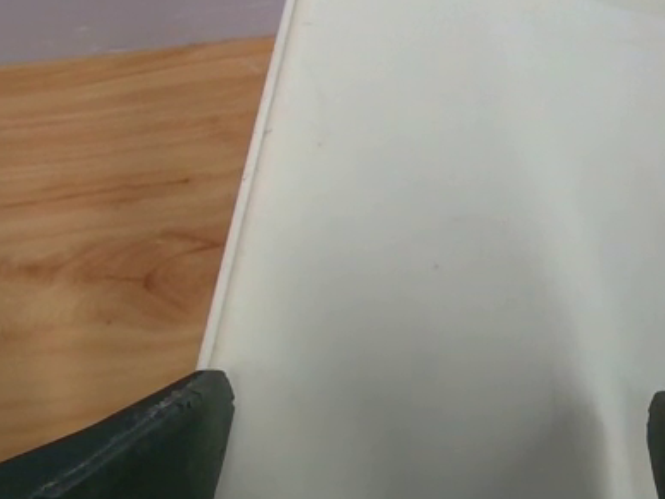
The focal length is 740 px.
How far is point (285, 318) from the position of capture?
0.166 m

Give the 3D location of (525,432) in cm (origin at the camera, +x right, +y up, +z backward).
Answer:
(4.3, -4.1, -16.0)

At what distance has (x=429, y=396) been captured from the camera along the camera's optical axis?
0.530 ft

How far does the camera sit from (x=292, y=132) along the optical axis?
0.184m

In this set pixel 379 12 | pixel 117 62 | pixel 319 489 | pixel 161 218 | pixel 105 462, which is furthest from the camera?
pixel 117 62

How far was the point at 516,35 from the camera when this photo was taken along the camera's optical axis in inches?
7.85

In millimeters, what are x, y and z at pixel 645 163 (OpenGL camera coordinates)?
(82, 23, -188)

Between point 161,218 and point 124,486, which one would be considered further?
point 161,218

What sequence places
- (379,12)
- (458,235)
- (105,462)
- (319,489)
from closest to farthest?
1. (105,462)
2. (319,489)
3. (458,235)
4. (379,12)

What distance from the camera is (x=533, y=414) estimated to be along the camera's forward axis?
16.2 centimetres

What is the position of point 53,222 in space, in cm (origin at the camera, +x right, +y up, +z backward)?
(-15.0, 1.4, -43.0)

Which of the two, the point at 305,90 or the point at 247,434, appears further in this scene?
the point at 305,90

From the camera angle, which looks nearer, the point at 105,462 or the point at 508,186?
the point at 105,462

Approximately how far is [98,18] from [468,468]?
0.380 meters

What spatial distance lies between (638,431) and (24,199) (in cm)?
36.8

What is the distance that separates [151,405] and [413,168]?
0.289ft

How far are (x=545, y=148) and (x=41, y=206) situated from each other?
32.5 cm

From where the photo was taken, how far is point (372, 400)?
6.31 inches

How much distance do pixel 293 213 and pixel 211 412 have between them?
5.3 cm

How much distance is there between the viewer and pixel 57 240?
426 mm

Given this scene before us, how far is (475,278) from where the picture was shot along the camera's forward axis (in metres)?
0.173

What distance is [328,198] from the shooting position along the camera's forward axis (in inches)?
7.00

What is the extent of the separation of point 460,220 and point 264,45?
13.31 inches
